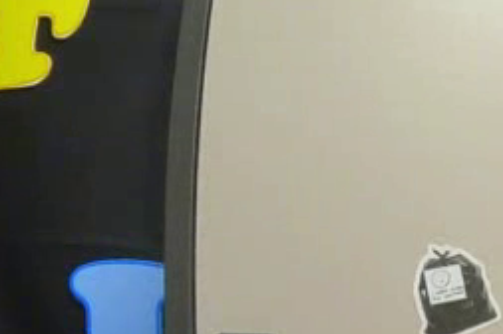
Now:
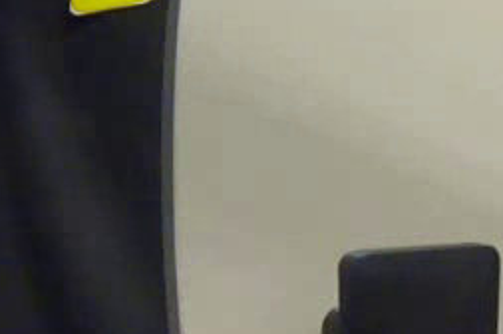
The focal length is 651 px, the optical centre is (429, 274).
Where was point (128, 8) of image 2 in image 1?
[14, 91]
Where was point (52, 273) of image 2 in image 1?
out of view
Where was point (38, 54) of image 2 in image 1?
out of view
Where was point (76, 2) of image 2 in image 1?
out of view
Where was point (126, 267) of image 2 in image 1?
out of view
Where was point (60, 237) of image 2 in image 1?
out of view
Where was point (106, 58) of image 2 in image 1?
out of view
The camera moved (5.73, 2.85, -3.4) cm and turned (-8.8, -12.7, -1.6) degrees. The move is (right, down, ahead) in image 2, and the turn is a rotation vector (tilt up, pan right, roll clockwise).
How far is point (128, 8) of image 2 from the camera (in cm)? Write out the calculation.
Same point in image 1: (14, 91)
Lens distortion: too large to triangulate
Depth by eye ~ 87.6 cm
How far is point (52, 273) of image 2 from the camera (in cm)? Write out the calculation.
Same point in image 1: out of view, so can't triangulate
Depth by eye ~ 93.0 cm
